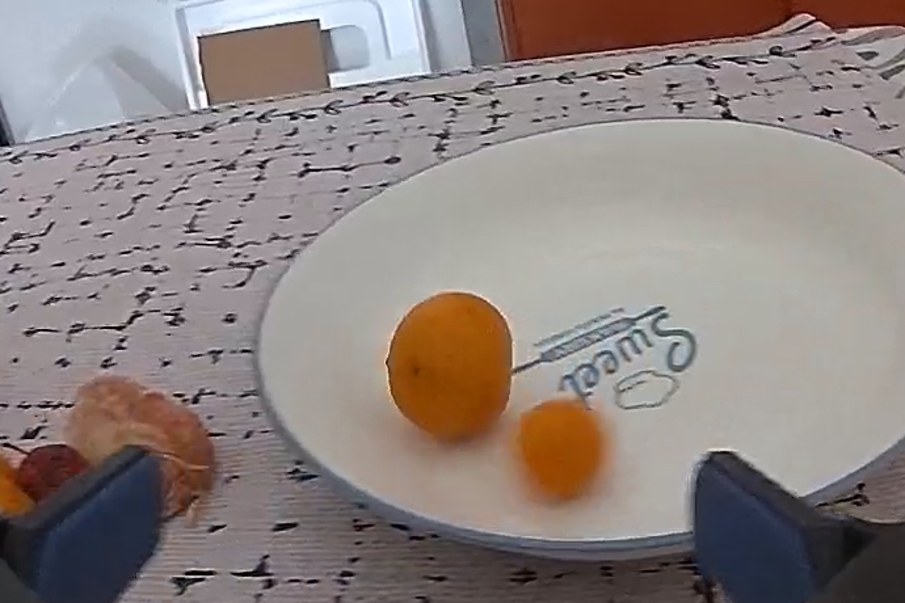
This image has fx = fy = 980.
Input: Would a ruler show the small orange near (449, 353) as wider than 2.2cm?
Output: yes
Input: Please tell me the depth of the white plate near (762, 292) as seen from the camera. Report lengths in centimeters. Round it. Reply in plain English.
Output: Measured from the camera, the white plate near (762, 292) is 30cm away.
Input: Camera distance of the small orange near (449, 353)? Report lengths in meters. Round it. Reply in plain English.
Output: The camera is separated from the small orange near (449, 353) by 0.26m.
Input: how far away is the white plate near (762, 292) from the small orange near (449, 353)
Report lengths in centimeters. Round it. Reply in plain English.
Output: The white plate near (762, 292) lies at a distance from the small orange near (449, 353) of about 11cm.
